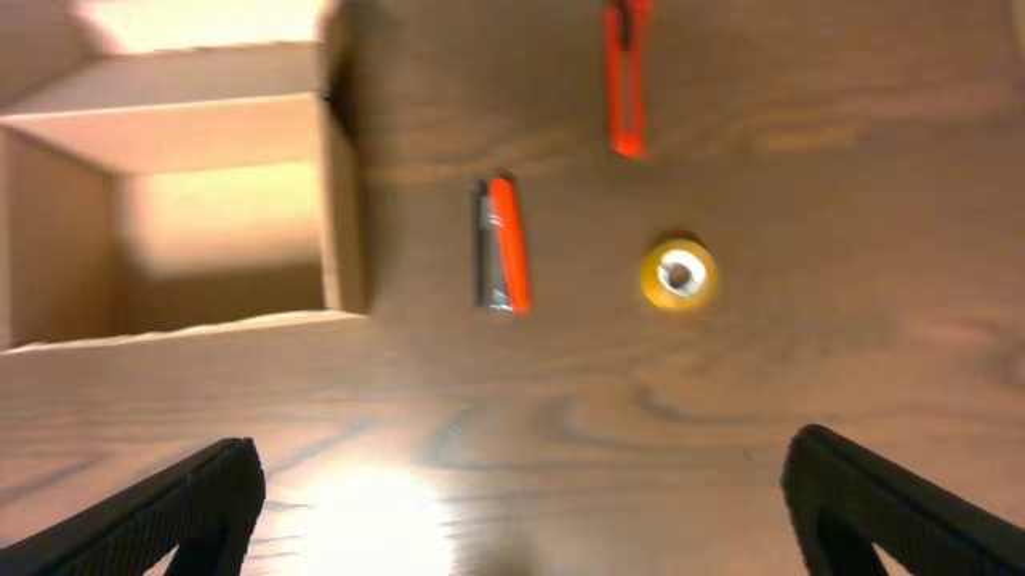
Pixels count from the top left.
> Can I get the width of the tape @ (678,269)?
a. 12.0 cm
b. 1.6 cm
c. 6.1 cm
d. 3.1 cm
c
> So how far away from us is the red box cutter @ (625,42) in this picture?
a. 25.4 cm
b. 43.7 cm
b
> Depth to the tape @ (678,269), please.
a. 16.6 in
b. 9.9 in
a
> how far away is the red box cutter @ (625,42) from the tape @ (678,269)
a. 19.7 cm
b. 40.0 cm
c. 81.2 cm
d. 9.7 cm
a
